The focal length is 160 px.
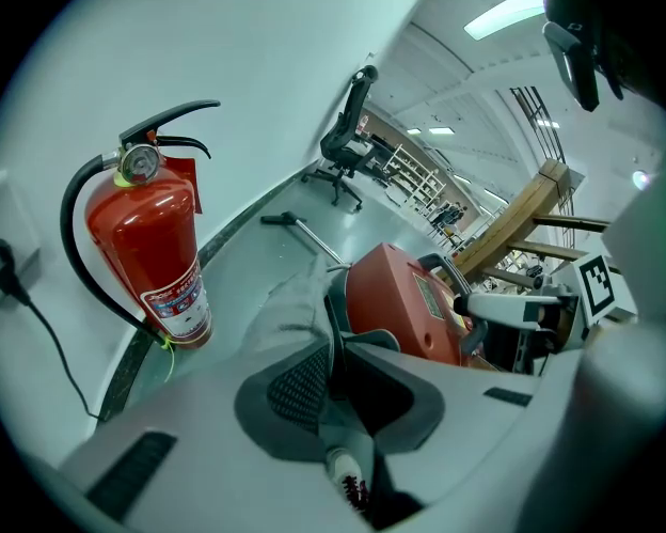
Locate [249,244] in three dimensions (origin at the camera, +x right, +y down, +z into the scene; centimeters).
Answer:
(-34.6, -9.2, 61.9)

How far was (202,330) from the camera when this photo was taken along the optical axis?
0.288 meters

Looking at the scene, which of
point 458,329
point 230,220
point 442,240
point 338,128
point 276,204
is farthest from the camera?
point 442,240

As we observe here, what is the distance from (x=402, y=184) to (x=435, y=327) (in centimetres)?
615.8

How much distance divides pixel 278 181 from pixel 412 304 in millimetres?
1001

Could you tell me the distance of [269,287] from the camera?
54.8 cm

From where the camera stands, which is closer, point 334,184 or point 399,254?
point 399,254

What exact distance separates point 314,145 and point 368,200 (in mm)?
1160

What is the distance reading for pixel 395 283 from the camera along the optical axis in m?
0.148

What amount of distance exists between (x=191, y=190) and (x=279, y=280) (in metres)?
0.473

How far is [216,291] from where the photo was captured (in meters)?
0.437

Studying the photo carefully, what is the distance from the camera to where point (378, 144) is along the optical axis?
1016 millimetres

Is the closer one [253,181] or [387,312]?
[387,312]

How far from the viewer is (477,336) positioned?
4.95 inches

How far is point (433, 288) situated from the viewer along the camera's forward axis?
8.09 inches

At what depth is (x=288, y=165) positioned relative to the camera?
0.898 m

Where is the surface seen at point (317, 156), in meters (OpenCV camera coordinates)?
(-0.192, -1.356, 1.749)
